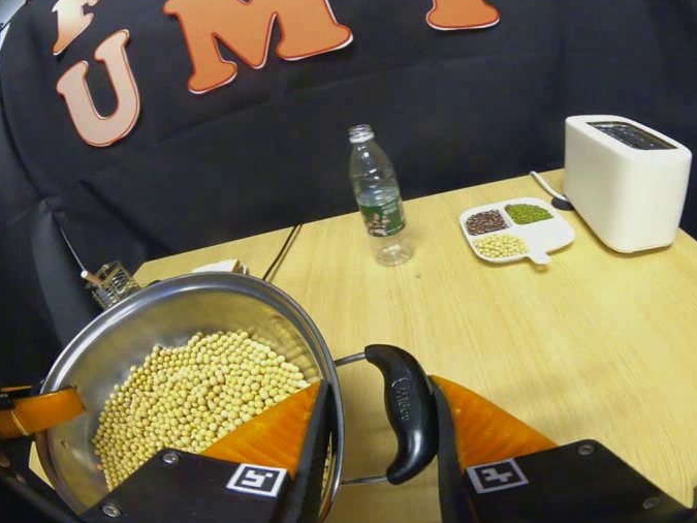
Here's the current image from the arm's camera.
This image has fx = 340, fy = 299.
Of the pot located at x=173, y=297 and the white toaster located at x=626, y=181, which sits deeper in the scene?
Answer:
The white toaster.
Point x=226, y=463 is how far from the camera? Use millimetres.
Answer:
Estimated at 71mm.
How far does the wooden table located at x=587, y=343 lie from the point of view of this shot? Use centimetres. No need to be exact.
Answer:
Maybe 27cm.
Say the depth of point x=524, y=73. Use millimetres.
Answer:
I'd say 497mm.
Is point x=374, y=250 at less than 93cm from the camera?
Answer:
Yes.
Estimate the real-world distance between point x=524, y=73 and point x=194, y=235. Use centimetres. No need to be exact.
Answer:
I'd say 88cm.
